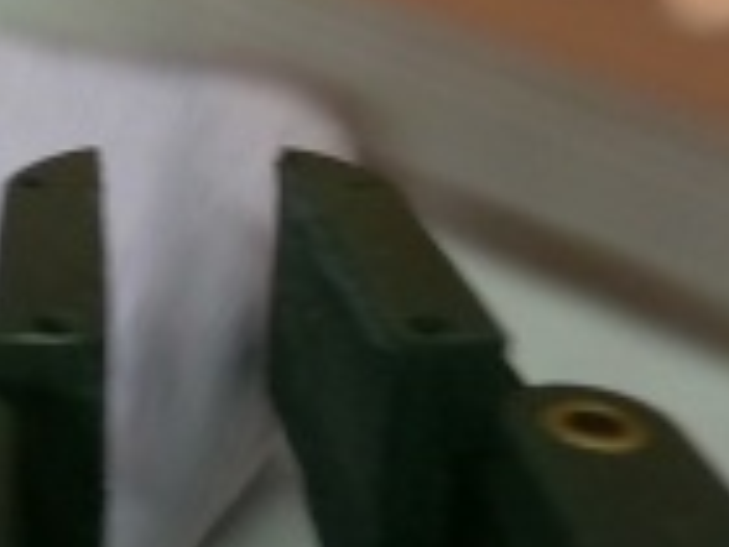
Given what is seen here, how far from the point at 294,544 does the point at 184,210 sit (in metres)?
0.04

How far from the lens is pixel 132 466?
98mm

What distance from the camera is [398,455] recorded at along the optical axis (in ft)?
0.24

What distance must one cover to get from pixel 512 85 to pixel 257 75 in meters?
0.03

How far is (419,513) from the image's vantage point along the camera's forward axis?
0.08 m

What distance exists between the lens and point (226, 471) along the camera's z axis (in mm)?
100

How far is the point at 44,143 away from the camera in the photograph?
0.12m

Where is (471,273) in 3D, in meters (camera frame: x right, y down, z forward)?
(0.011, 0.000, 0.133)

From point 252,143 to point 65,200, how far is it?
0.03m

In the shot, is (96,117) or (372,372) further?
(96,117)

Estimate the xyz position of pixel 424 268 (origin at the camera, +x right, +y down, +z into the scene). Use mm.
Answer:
(4, 0, 80)

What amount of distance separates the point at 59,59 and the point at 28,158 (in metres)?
0.01

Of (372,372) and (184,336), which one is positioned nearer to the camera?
(372,372)

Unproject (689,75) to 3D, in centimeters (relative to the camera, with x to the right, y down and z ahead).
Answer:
(3.5, -2.2, 13.5)

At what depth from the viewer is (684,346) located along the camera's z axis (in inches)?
5.15

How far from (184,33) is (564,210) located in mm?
51

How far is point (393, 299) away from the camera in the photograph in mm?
76

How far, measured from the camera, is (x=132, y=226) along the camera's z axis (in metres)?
0.11

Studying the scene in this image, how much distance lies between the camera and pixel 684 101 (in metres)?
0.14

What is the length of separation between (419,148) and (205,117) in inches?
1.32
